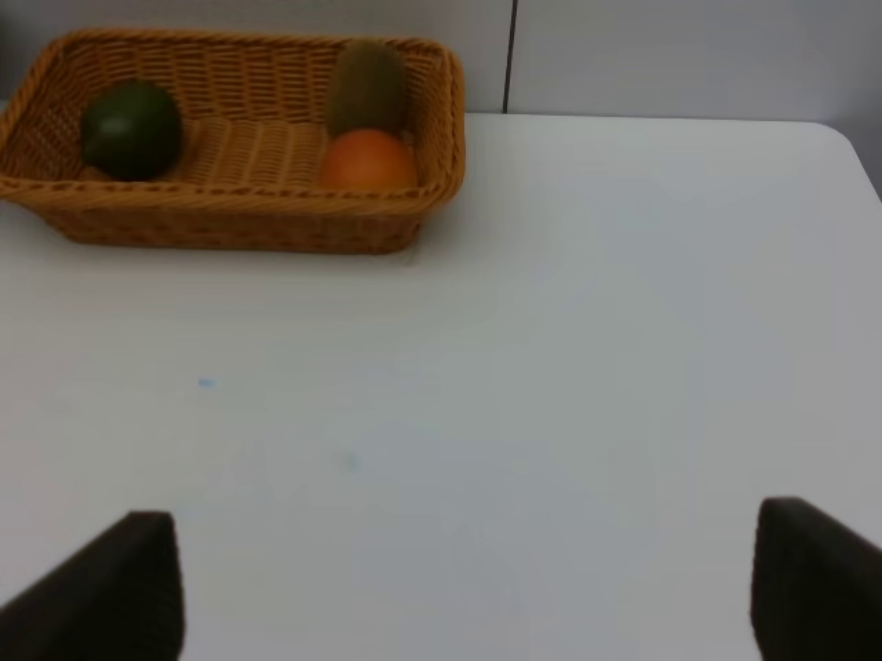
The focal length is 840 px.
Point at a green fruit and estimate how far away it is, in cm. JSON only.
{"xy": [130, 127], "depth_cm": 56.6}
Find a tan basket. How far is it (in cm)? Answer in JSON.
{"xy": [240, 192], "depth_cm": 52.0}
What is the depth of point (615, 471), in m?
0.45
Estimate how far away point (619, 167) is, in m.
0.65
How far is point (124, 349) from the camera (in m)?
0.50
